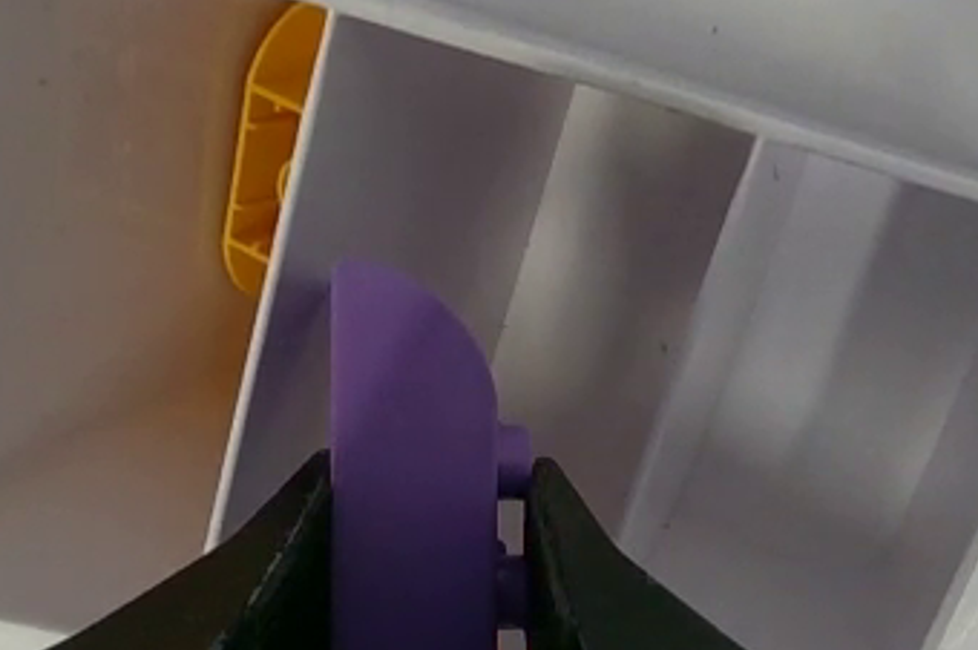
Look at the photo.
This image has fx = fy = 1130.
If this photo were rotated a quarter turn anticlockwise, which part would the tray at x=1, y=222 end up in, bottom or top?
Bottom
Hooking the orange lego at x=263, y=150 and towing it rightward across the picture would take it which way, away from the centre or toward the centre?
Toward the centre
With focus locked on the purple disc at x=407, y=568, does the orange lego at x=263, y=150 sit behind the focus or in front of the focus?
Behind the focus
